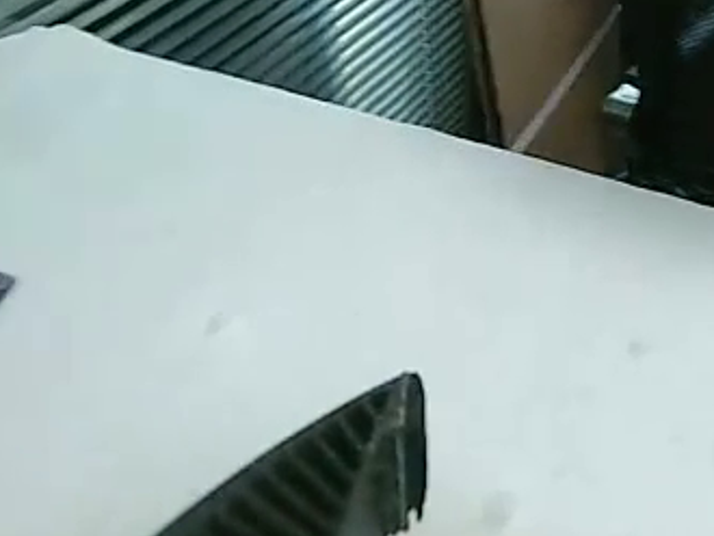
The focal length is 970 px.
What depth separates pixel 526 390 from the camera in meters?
0.493

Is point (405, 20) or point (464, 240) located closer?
point (464, 240)

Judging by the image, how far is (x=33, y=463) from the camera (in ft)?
1.684

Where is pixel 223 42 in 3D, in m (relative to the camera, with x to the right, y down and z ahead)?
(-0.140, -0.241, 1.063)

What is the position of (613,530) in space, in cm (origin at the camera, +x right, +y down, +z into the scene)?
(11.5, 11.8, 43.0)

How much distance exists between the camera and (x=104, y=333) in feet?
1.878

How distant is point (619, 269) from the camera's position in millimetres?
544

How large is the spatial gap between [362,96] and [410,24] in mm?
122

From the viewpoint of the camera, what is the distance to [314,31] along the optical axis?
1.166 metres

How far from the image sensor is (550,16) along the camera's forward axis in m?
1.447

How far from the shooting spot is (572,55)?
155.7 cm

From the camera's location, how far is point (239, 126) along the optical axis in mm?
701

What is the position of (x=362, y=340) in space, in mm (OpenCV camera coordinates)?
(3, 40, 538)

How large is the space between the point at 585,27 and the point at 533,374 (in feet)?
3.926

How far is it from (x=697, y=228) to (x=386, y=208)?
0.192 m

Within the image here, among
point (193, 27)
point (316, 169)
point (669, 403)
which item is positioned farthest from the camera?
point (193, 27)

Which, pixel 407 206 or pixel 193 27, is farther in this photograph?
pixel 193 27

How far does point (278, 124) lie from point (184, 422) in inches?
10.13

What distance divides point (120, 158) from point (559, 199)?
0.302 m

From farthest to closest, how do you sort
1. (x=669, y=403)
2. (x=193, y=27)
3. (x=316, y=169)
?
(x=193, y=27) → (x=316, y=169) → (x=669, y=403)

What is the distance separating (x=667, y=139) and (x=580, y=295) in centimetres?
28.5

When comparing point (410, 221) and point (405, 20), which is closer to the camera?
point (410, 221)

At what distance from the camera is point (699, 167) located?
758 mm
